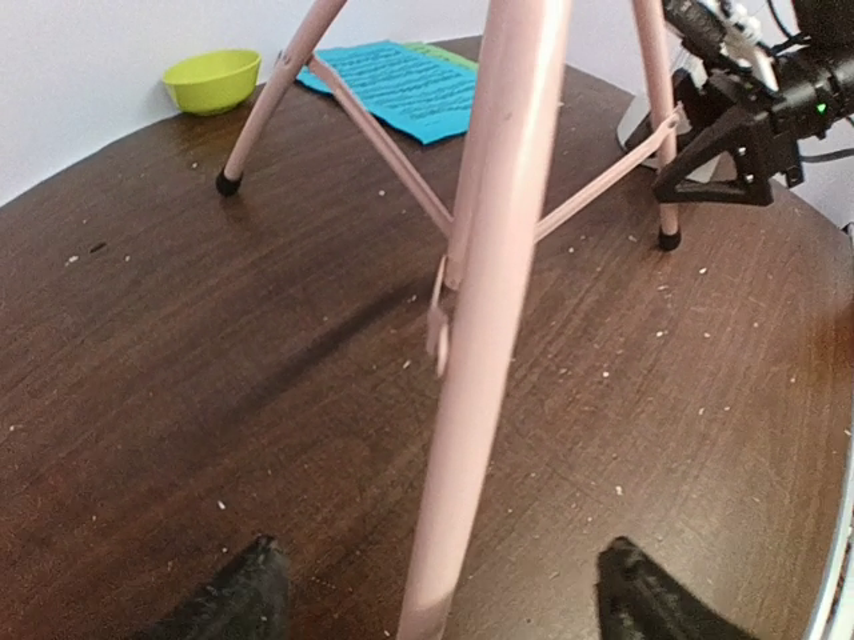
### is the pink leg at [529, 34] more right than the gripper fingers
Yes.

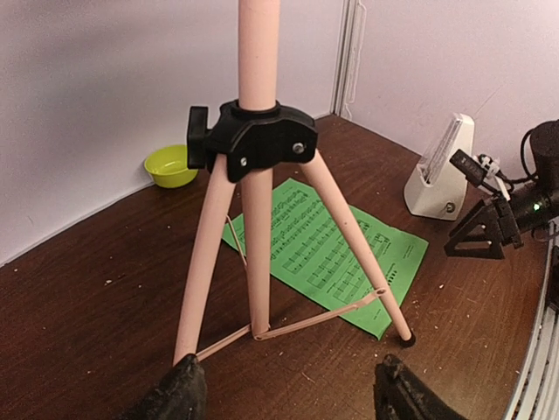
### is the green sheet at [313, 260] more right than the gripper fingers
Yes.

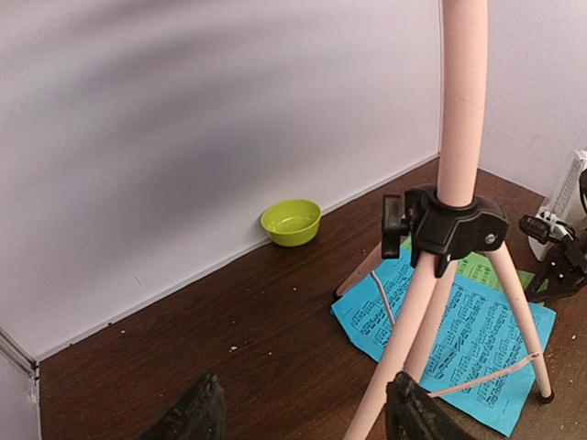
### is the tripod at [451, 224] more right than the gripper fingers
Yes.

